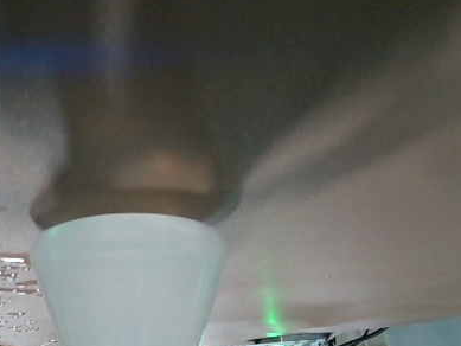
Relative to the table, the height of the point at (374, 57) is 0 mm.
